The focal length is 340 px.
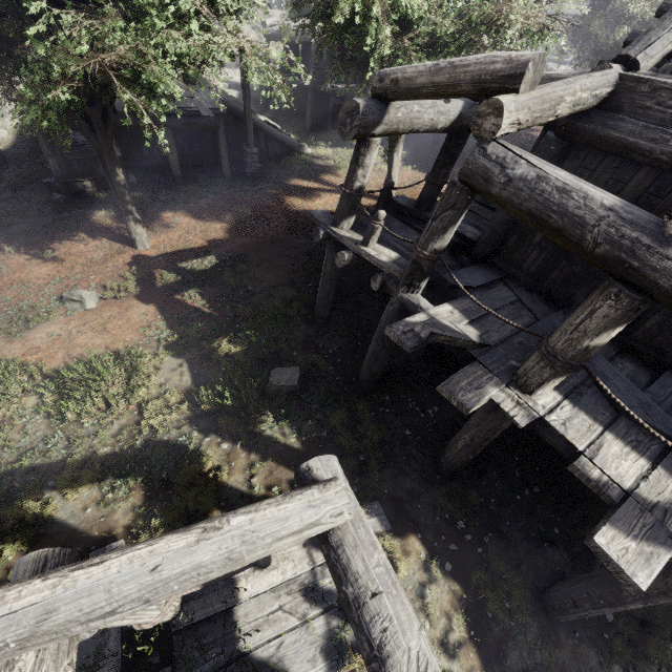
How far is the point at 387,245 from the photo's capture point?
22.1 feet

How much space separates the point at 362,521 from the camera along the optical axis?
3.35 meters

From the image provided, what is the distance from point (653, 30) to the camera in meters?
4.55

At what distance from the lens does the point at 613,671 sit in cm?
504

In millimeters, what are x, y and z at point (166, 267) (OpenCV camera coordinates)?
(-5366, -2176, 10633)

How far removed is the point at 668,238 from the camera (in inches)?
113

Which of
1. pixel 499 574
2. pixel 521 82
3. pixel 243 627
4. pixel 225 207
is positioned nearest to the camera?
pixel 521 82

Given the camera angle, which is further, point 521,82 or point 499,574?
point 499,574

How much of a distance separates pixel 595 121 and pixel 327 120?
76.0 ft

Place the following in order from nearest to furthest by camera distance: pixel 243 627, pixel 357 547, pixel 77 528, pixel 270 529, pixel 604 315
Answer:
pixel 270 529 < pixel 357 547 < pixel 604 315 < pixel 243 627 < pixel 77 528

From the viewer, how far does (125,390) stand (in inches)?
278

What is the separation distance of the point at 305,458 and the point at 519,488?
3.86m

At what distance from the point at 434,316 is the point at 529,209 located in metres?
1.94

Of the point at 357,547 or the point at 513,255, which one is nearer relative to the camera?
the point at 357,547

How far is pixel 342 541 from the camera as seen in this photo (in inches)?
124

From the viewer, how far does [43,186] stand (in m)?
14.6

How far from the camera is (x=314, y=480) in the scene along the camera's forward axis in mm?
3545

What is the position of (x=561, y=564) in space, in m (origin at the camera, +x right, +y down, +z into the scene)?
(3.58, 3.63, 5.34)

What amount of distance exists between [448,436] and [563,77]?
6284 millimetres

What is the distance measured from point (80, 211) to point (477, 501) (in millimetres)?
16007

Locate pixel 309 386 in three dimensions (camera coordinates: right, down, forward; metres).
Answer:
(-0.61, 1.15, 7.59)

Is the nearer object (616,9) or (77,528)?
(77,528)

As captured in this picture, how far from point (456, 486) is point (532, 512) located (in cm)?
132
